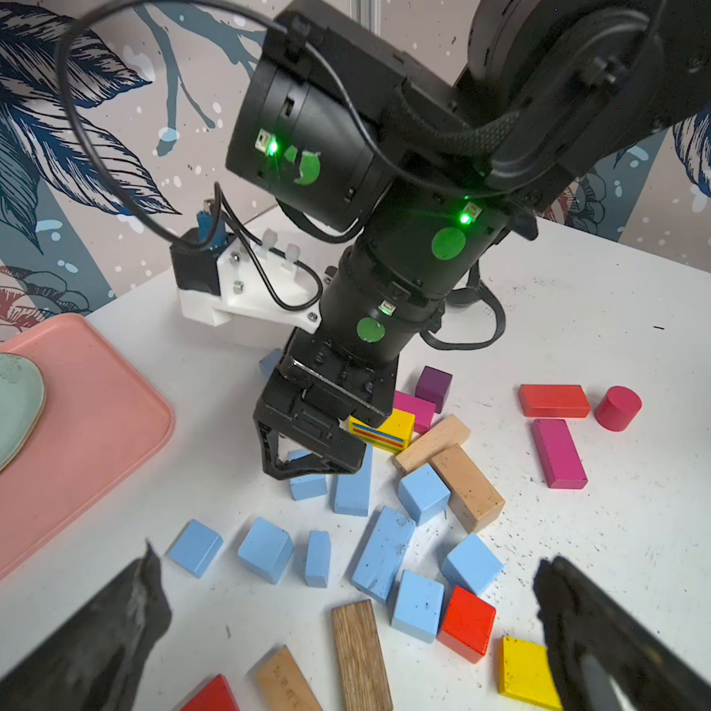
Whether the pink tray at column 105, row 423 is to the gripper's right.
no
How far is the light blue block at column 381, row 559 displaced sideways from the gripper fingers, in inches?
Best guess: 1.1 in right.
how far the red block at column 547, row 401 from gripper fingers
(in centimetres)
36.3 cm.
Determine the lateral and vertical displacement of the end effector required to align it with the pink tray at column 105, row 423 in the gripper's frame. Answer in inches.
Move the gripper 9.8 in left and 6.5 in down.
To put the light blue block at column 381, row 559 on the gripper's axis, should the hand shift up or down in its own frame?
It's down.
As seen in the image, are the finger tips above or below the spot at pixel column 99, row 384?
The finger tips appear below the spot at pixel column 99, row 384 in the image.
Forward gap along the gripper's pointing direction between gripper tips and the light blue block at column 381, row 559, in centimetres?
The light blue block at column 381, row 559: 14.2 cm.
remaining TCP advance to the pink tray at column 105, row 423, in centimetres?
27.4 cm from the fingertips.
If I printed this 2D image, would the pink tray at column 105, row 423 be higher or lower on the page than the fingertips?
In the 2D image, the pink tray at column 105, row 423 appears higher than the fingertips.
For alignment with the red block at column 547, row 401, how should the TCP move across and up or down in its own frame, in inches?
In the gripper's own frame, pointing the fingers straight at the red block at column 547, row 401 calls for a shift of 7.9 in right and 5.4 in down.
